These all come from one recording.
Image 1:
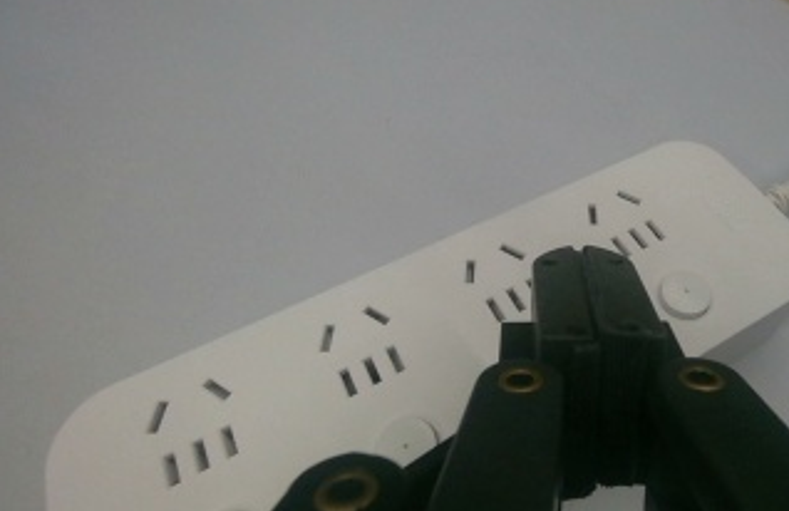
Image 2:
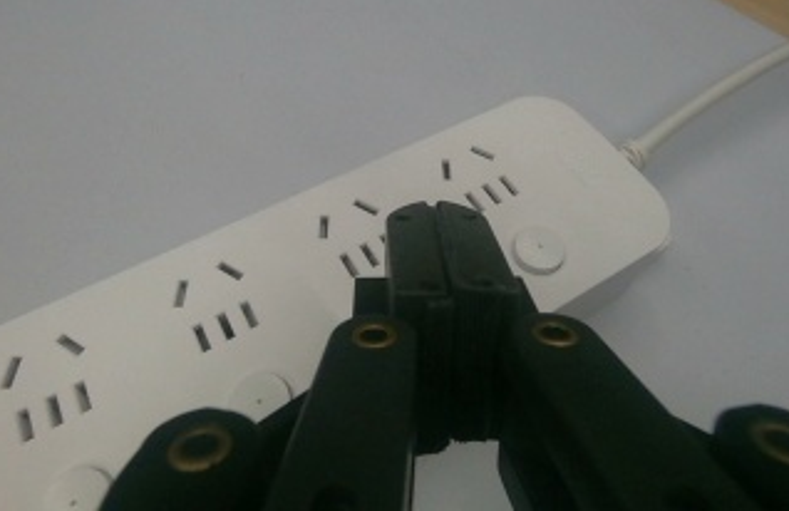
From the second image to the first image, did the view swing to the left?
yes
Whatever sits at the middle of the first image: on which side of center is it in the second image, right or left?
left
